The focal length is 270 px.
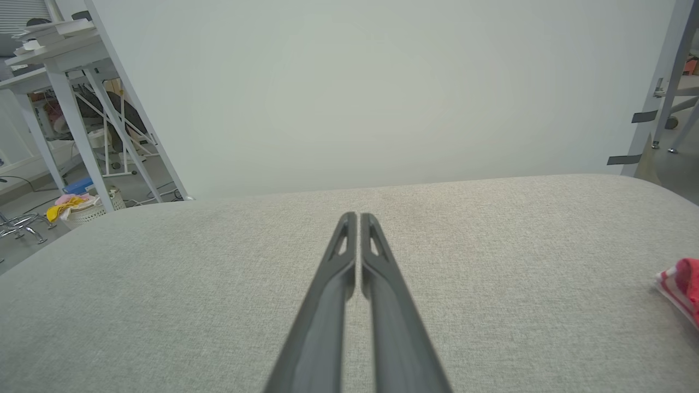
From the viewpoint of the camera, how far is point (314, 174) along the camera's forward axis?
72.5cm

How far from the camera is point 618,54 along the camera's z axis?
46.6cm

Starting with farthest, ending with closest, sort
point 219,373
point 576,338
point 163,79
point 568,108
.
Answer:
point 163,79 → point 568,108 → point 219,373 → point 576,338

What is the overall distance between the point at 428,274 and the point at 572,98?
0.528m

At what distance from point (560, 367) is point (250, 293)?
267mm

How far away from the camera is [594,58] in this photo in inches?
18.81

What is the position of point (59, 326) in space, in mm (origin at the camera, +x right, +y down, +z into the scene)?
(-326, 148, 281)

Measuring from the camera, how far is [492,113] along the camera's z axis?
56.3 cm

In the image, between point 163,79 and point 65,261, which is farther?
point 163,79

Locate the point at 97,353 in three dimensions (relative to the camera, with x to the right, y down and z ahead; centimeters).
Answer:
(-24.2, 15.3, 24.4)

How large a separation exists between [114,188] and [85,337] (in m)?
1.476

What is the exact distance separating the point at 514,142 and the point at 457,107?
15.1 centimetres

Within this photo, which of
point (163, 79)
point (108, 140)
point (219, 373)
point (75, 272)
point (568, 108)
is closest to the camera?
point (219, 373)

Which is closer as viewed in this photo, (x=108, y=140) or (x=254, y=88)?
(x=254, y=88)

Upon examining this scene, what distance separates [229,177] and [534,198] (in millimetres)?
748

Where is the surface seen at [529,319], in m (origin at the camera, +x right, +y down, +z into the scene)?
(0.144, 0.099, 0.208)

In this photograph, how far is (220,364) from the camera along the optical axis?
217mm

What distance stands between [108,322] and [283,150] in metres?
0.508

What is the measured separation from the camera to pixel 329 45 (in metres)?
0.553

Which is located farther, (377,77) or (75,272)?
(377,77)

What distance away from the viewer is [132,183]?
188.5 centimetres

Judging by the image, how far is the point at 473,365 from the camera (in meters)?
0.187

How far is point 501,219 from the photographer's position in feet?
1.056
